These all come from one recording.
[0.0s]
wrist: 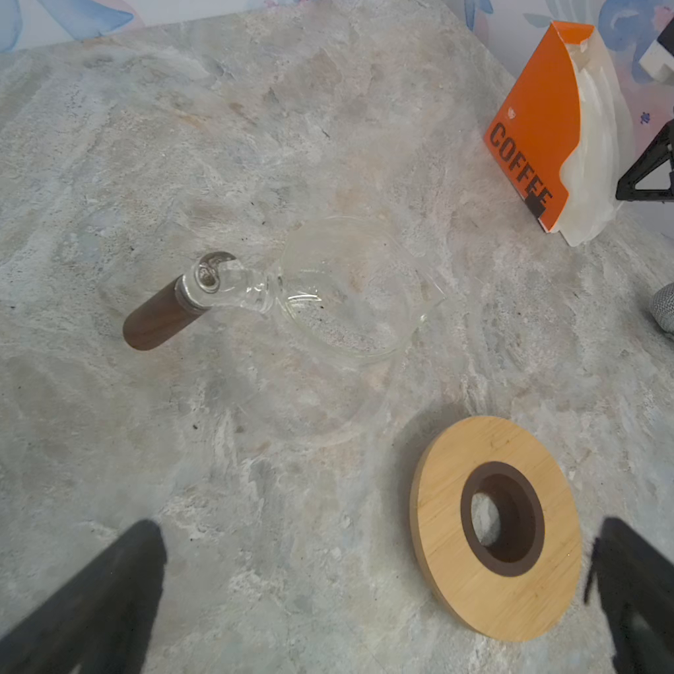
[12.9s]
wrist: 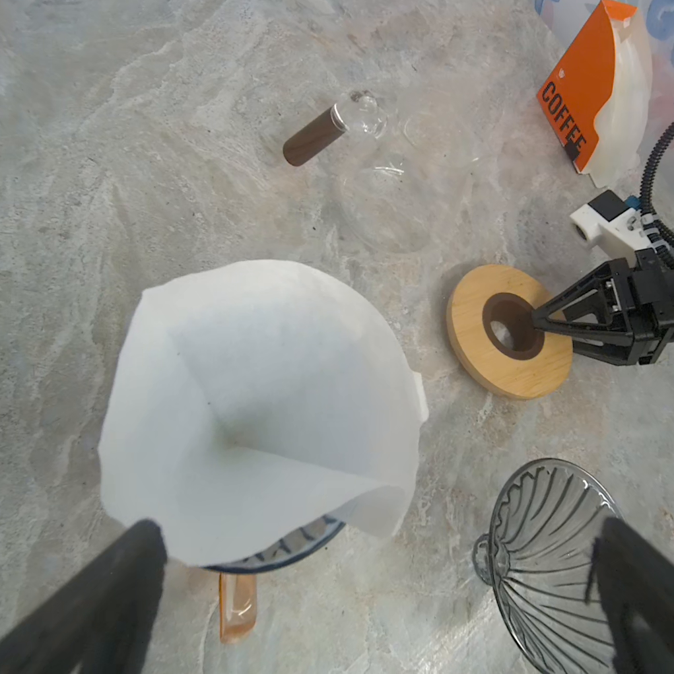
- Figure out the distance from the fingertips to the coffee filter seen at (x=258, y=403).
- 12.9 centimeters
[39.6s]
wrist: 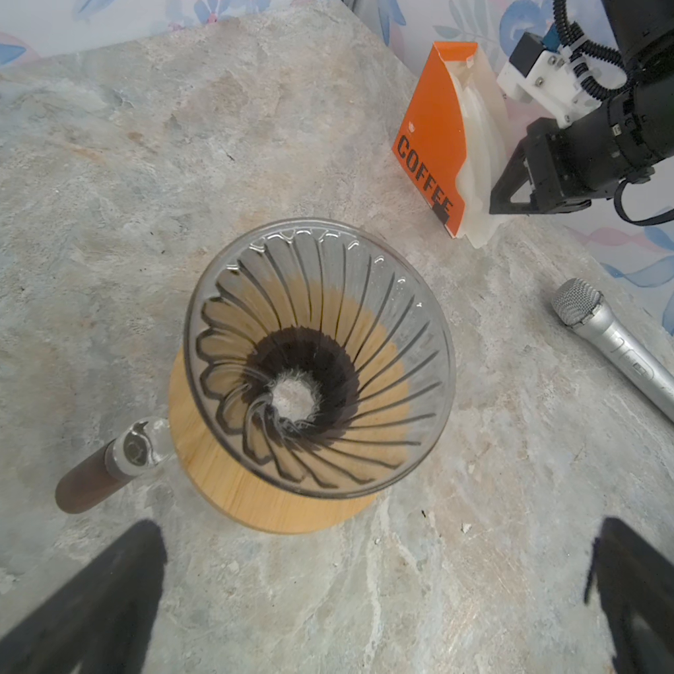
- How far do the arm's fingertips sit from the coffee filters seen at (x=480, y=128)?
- 39.7 centimeters
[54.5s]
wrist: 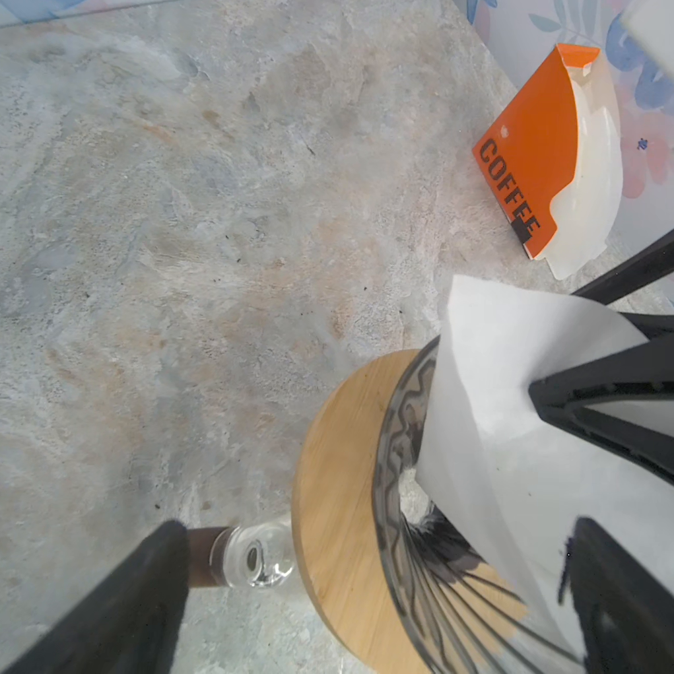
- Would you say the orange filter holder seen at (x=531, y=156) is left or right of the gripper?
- Right
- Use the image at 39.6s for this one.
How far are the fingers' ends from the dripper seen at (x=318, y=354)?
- 14.7 centimeters
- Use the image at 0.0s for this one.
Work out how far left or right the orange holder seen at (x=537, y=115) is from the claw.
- Right by 15.7 centimeters
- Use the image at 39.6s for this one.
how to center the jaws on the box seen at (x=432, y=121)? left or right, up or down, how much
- Right by 5.8 centimeters / up by 2.6 centimeters
